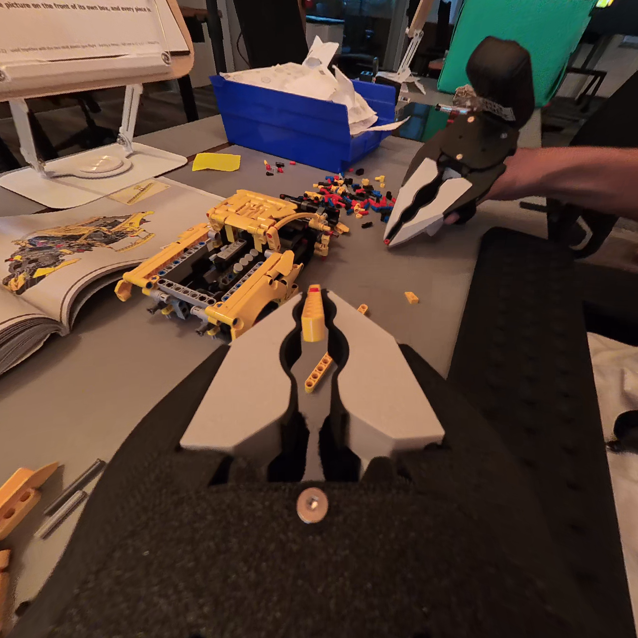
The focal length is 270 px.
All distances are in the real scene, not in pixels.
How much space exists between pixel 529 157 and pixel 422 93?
1030 millimetres

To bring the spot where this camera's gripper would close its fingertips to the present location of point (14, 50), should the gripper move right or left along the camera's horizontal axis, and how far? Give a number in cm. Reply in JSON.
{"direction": "left", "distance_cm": 29.9}

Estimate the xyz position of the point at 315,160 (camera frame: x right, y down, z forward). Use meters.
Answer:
(-0.007, -0.287, 0.486)

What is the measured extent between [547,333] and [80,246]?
442mm

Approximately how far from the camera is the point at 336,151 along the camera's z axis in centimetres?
45.1

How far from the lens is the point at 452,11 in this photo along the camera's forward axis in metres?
4.526

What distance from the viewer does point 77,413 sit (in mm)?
185

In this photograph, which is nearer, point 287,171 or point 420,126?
point 287,171

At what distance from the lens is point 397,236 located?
12.32 inches

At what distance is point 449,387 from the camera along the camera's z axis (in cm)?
7.9

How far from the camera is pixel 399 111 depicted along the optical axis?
82.6 centimetres

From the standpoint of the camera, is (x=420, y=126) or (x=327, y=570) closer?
(x=327, y=570)

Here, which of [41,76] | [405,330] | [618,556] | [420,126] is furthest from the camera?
[420,126]

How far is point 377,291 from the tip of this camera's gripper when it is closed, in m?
0.146

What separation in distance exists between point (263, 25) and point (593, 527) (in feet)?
5.246

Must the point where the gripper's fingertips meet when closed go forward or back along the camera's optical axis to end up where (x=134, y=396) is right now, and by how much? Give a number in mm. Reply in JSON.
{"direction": "forward", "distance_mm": 42}

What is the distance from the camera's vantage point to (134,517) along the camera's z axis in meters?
0.051

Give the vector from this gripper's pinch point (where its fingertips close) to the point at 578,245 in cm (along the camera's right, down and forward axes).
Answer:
(89.9, -24.0, 77.6)

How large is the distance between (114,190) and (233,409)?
1.540ft

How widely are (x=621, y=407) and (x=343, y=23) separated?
19.723ft

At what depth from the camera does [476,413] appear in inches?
2.81

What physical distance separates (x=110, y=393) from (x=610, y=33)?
6.963 meters

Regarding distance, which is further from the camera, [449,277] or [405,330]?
[449,277]

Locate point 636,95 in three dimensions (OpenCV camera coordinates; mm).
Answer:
(1000, -702, 843)

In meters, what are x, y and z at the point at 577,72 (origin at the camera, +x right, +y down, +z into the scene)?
(3.810, -3.628, 3.942)

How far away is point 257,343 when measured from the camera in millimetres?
95

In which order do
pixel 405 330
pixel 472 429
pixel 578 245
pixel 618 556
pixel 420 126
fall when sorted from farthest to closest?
pixel 578 245 → pixel 420 126 → pixel 405 330 → pixel 618 556 → pixel 472 429
